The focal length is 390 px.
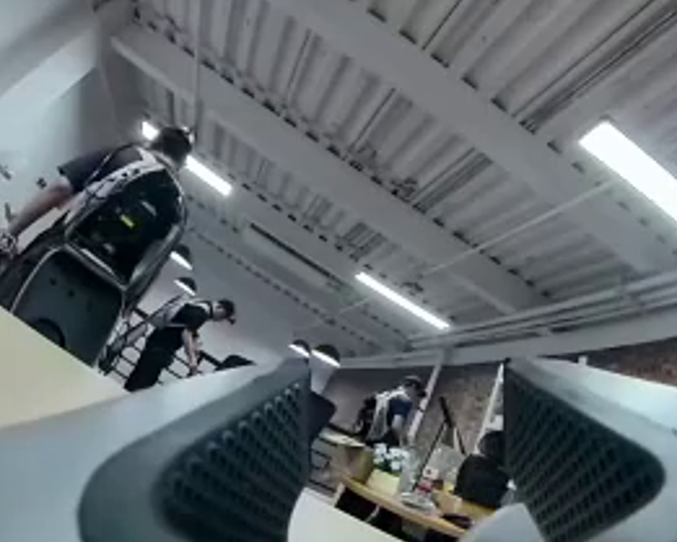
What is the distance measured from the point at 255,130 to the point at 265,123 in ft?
0.423

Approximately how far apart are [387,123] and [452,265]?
163.8 centimetres

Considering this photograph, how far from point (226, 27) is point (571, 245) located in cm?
365.8

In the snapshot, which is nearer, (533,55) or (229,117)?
(533,55)

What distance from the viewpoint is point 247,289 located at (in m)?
5.187

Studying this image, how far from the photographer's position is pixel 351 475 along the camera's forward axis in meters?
1.621

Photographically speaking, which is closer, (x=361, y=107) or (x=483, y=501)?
(x=483, y=501)

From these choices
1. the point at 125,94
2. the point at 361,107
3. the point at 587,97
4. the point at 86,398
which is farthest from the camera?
the point at 125,94

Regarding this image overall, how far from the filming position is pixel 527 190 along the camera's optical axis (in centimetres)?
288.0

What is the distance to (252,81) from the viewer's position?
3.395 metres

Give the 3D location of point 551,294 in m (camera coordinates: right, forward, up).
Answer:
(2.339, 4.019, -0.345)

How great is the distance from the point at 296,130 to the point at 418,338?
3.002 m

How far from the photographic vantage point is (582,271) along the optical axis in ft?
11.157

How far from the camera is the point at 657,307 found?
2764mm

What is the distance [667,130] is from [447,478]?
97.33 inches

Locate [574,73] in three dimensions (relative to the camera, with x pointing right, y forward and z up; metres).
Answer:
(1.402, 1.848, 1.137)

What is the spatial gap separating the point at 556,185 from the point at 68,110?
4.891m

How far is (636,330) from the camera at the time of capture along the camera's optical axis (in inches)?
114.04

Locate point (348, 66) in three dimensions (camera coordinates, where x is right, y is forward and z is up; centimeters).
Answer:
(4.3, 268.8, 153.9)

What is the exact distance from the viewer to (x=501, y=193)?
9.997ft

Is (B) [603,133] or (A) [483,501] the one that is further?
(A) [483,501]

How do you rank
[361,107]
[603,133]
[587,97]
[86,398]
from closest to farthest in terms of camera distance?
[86,398] < [603,133] < [587,97] < [361,107]

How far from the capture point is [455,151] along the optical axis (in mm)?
2915
